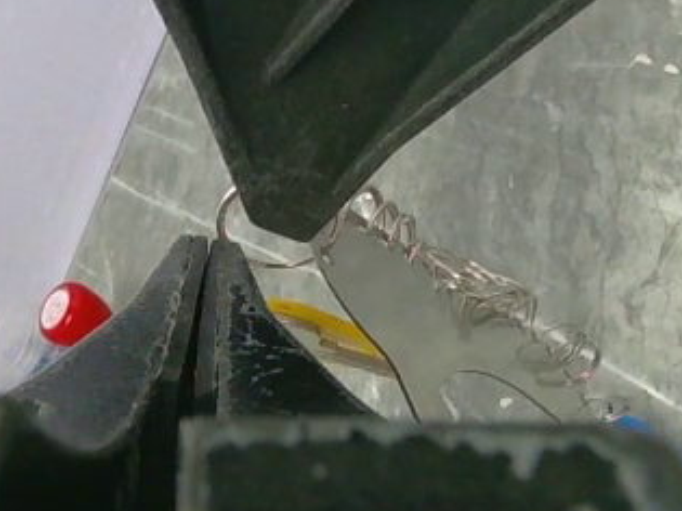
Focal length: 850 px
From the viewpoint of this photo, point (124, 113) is 66.9 cm away.
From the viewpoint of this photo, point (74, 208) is 63.8 cm away.
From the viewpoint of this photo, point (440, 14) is 11.9 cm away.
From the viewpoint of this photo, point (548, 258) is 37.9 cm away.
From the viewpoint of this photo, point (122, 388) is 8.4 cm away.
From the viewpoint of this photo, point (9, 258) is 59.8 cm away.
